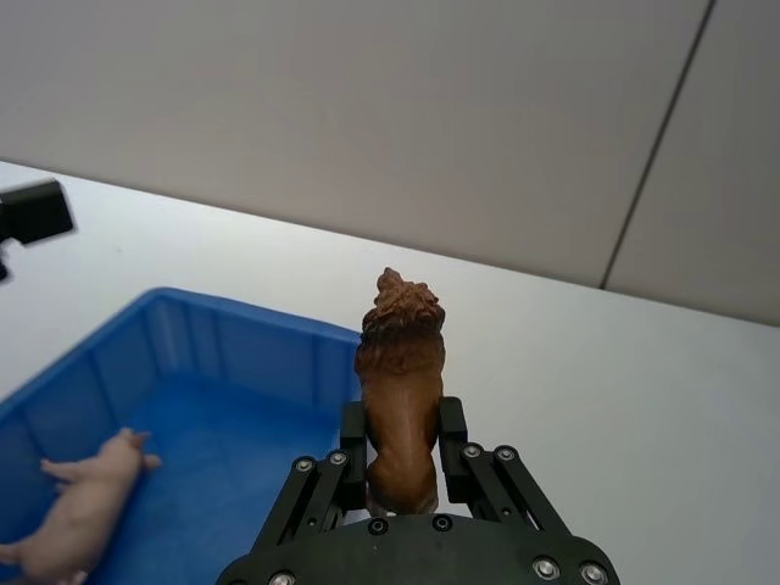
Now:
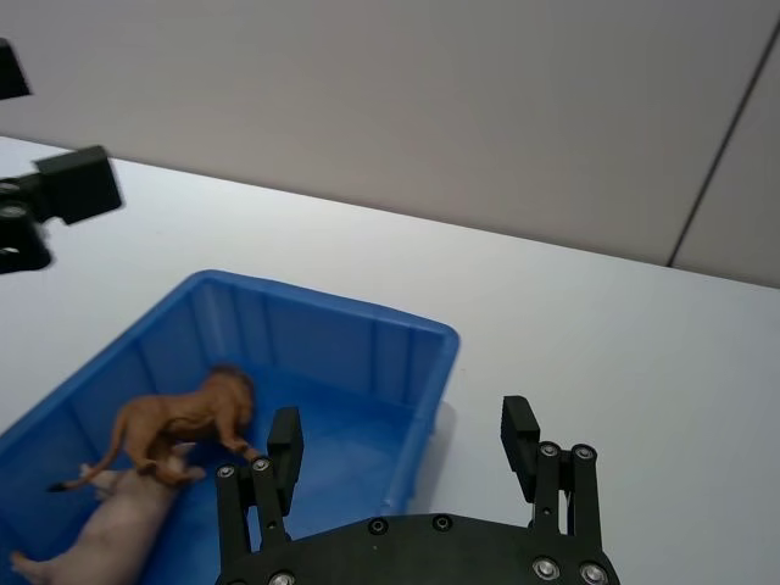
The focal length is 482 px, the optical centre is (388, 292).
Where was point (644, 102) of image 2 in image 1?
[572, 141]
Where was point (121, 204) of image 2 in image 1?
[72, 227]
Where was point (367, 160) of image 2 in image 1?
[324, 186]
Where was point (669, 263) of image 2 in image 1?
[602, 286]
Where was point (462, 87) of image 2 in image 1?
[411, 121]
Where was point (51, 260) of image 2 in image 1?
[8, 276]
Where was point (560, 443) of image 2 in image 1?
[486, 448]
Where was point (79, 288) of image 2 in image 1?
[37, 303]
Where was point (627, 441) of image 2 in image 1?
[547, 447]
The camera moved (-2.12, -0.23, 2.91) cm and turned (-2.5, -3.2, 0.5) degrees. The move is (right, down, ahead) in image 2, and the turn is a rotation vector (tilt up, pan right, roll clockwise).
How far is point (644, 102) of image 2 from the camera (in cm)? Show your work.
Same point in image 1: (572, 141)
Lens distortion: small
With the camera's turn undone = (572, 141) rotated by (2.5, 3.2, -0.5) degrees = (605, 112)
Disparity in x = 605 − 644 = -39 px
Pixels from centre = 605 − 388 = 217 px
Depth = (focal length × move right − pixels from centre × move ahead) / disparity = (482 × (-2.12) − 217 × 2.91) / (-39) = (-1021.84 − 631.47) / (-39) = -1653.31 / (-39) = 42.4 cm
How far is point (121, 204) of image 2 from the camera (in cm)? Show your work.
Same point in image 1: (72, 227)
Lens distortion: small
With the camera's turn undone = (72, 227) rotated by (2.5, 3.2, -0.5) degrees = (107, 211)
Disparity in x = 107 − 121 = -14 px
Pixels from centre = 107 − 388 = -281 px
Depth = (focal length × move right − pixels from centre × move ahead) / disparity = (482 × (-2.12) − (-281) × 2.91) / (-14) = (-1021.84 − (-817.71)) / (-14) = -204.13 / (-14) = 14.6 cm
